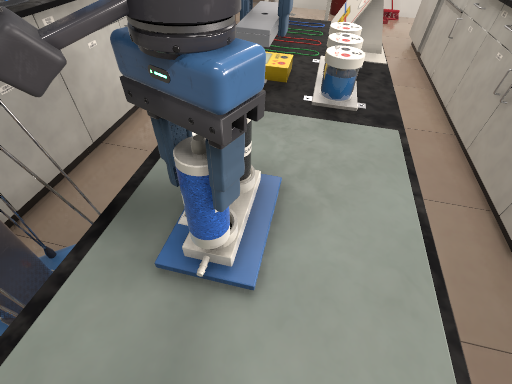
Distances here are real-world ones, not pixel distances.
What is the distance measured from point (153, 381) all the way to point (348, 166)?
1.411 feet

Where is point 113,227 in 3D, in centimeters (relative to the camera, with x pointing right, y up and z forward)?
(-20.6, -5.1, 40.0)

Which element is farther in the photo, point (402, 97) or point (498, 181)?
point (402, 97)

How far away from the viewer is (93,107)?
5.677ft

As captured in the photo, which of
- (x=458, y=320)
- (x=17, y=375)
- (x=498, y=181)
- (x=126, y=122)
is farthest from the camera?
(x=126, y=122)

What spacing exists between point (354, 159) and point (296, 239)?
22.5 cm

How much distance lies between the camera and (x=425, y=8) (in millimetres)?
3156

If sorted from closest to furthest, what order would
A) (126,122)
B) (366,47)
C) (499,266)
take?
1. (366,47)
2. (499,266)
3. (126,122)

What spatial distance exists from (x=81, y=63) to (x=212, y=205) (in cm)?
180.1

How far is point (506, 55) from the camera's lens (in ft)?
5.317

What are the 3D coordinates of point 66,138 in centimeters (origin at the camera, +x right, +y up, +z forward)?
(-108.0, 30.5, 157.7)

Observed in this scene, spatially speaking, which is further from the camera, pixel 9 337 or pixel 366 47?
pixel 366 47

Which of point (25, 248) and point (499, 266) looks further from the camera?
point (499, 266)

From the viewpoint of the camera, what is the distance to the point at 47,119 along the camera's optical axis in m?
1.441

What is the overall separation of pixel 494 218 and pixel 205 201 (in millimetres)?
1926

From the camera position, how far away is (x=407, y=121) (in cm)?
227.5

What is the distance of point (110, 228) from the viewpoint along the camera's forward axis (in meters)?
0.398

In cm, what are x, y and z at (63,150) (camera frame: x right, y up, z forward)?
(-109.4, 23.6, 157.2)

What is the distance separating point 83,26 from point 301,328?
32.1 cm

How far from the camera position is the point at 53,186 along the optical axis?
1.633m

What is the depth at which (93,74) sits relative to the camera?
1683 mm

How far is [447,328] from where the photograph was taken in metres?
0.322

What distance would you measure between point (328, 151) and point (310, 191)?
4.80 inches
